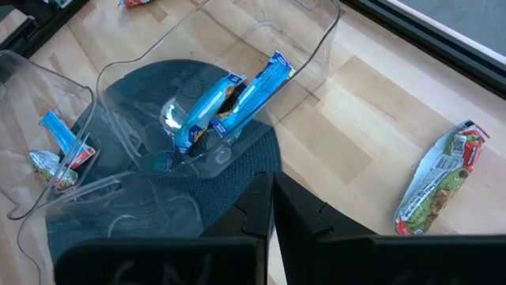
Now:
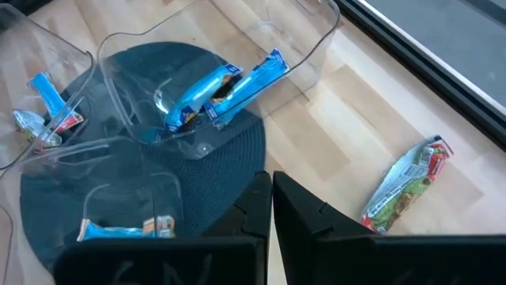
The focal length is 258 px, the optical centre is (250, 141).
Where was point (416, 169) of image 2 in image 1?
[449, 160]
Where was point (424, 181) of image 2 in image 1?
[460, 174]
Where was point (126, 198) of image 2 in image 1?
[146, 226]
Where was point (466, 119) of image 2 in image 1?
[500, 96]
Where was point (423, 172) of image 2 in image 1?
[458, 164]
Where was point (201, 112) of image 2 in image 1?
[209, 128]
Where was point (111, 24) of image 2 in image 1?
[108, 51]
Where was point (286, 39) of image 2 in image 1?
[287, 38]
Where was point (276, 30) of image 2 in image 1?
[274, 30]
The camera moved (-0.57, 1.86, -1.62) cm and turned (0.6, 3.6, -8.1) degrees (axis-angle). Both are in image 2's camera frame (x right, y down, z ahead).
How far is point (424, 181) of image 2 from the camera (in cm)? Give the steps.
Same point in image 1: (460, 174)
Lens distortion: small
Without the rotation = (460, 174) rotated by (-0.6, -3.6, 8.1) degrees = (428, 202)
Shift in y = 202 − 181 = 21 px
Pixels from centre = 202 − 141 = 61 px
Depth = (focal length × move down − pixels from centre × move ahead) / shift = (258 × 1.86 − 61 × (-1.62)) / 21 = (479.88 − (-98.82)) / 21 = 578.7 / 21 = 27.6 cm
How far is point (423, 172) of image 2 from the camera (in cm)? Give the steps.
Same point in image 1: (458, 164)
Lens distortion: small
Without the rotation = (458, 164) rotated by (-0.6, -3.6, 8.1) degrees = (428, 192)
Shift in y = 192 − 172 = 20 px
Pixels from centre = 192 − 141 = 51 px
Depth = (focal length × move down − pixels from centre × move ahead) / shift = (258 × 1.86 − 51 × (-1.62)) / 20 = (479.88 − (-82.62)) / 20 = 562.5 / 20 = 28.1 cm
